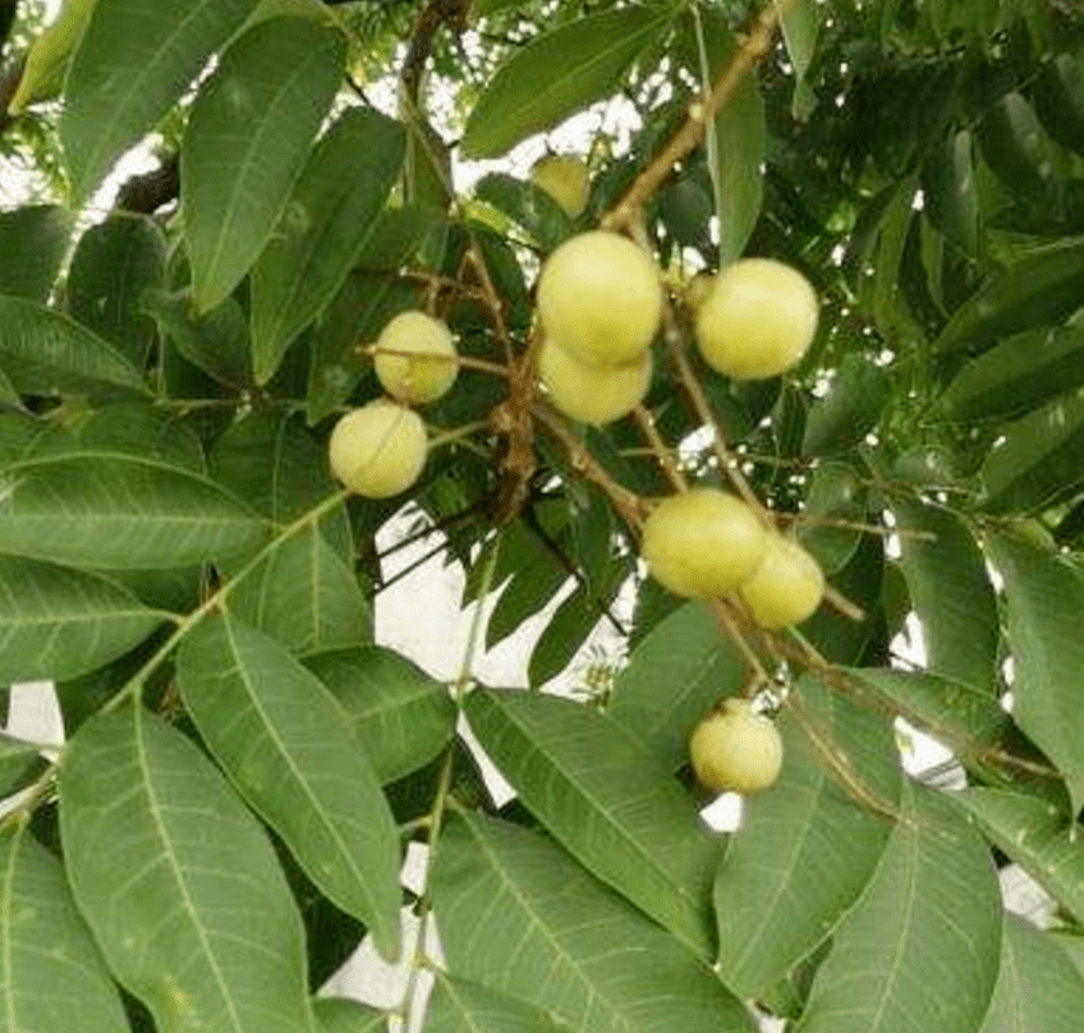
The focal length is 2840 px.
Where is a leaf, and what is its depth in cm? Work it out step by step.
Location: (297, 765)
Opposite edges: (202, 621), (396, 951)
Apparent span = sqrt((396 - 202)^2 + (951 - 621)^2) = 383 px
Physical span ≈ 8.4 cm
Distance = focal length * physical span / apparent span = 2840 * 8.4 / 383 = 62.3 cm
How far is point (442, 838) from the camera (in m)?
0.66
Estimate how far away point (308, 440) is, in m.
0.76
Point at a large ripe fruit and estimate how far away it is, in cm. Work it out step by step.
Location: (600, 298)
Opposite edges: (579, 234), (623, 365)
Apparent span = sqrt((623 - 579)^2 + (365 - 234)^2) = 138 px
Physical span ≈ 2.8 cm
Distance = focal length * physical span / apparent span = 2840 * 2.8 / 138 = 57.6 cm
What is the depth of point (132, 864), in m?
0.60
